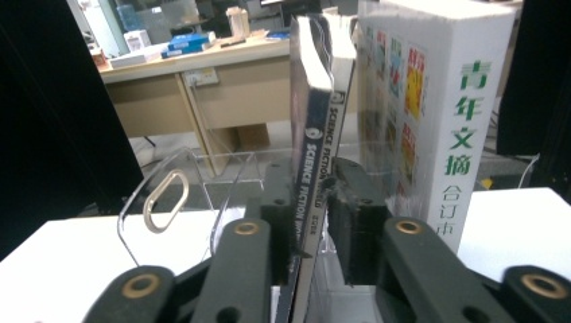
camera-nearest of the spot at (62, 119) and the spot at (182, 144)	the spot at (62, 119)
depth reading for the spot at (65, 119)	126 cm
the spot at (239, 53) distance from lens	140 cm
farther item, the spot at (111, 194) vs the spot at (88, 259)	the spot at (111, 194)
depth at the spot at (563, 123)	103 cm
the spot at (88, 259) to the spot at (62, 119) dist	111 cm
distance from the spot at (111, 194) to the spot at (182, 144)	89 cm
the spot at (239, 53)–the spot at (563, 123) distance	132 cm
